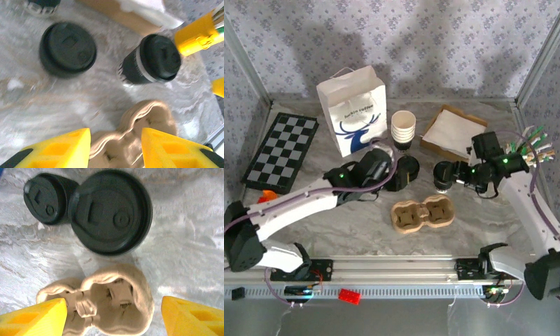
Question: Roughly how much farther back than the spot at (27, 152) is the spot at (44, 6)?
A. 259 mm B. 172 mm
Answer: B

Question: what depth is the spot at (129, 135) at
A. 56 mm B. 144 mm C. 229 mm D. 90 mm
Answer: C

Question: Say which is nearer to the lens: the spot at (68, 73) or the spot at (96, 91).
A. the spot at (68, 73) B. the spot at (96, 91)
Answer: A

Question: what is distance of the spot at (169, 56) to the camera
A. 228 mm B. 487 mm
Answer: A

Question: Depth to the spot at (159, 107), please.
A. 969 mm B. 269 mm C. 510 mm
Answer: B

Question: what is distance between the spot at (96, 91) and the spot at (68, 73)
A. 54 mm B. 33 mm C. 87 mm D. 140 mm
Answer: C

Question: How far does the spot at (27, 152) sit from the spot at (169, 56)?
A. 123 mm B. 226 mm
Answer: B

